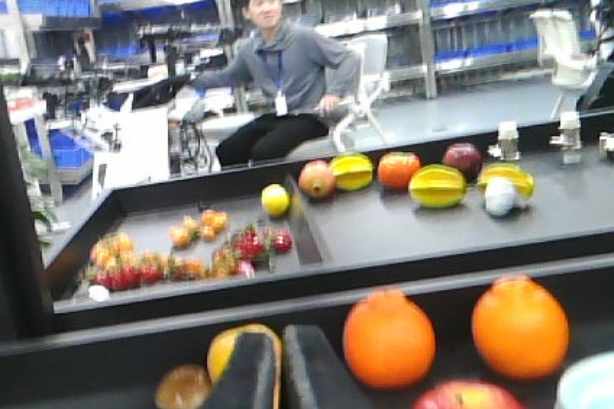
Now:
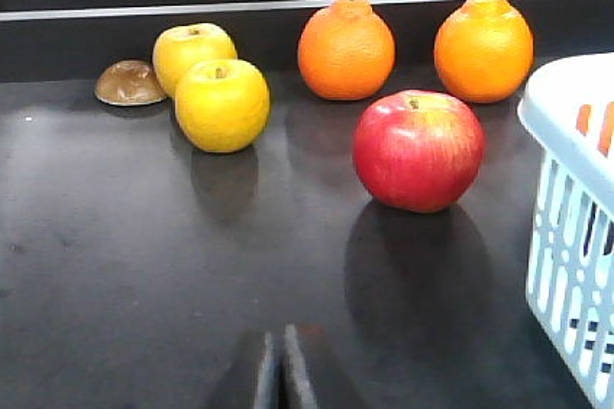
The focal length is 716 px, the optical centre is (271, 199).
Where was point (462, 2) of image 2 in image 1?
[490, 285]
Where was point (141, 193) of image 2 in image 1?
out of view
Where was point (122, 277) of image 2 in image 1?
out of view
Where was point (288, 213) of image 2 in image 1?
out of view
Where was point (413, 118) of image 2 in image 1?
out of view
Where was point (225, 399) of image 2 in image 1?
on the gripper
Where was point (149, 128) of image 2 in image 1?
out of view
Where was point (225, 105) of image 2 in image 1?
out of view
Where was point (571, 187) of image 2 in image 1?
out of view
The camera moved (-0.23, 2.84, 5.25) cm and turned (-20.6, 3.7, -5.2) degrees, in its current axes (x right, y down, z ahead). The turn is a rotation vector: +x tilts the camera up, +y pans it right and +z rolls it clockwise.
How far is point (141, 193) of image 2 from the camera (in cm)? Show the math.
In image 1: out of view, so can't triangulate
Estimated depth ≈ 57.7 cm
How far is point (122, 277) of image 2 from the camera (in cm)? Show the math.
In image 1: out of view, so can't triangulate
Estimated depth ≈ 48.9 cm
